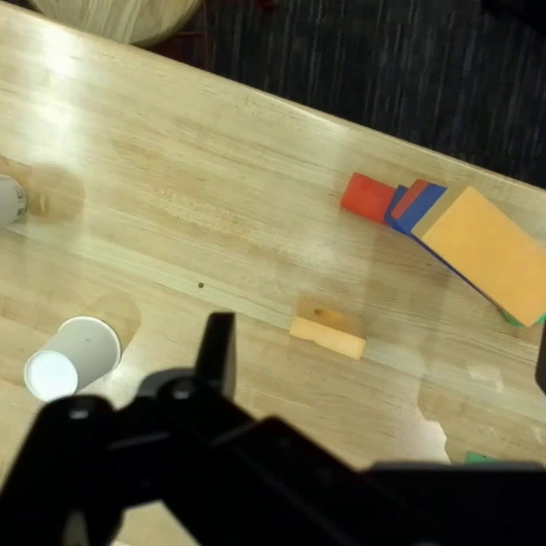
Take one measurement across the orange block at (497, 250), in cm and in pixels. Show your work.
Actual size ≈ 3.7 cm
Edge pixels: (470, 282), (518, 226)
Size in pixels = sqrt((518 - 470)^2 + (282 - 226)^2) = 74 px
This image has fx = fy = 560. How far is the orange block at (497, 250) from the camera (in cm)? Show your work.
Depth = focal length * actual size / size in pixels = 560 * 3.7 / 74 = 28.0 cm
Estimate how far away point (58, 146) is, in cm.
62.4
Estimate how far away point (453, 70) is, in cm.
147.3
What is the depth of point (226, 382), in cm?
13.2
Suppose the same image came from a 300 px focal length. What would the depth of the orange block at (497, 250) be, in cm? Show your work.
Depth = focal length * actual size / size in pixels = 300 * 3.7 / 74 = 15.0 cm
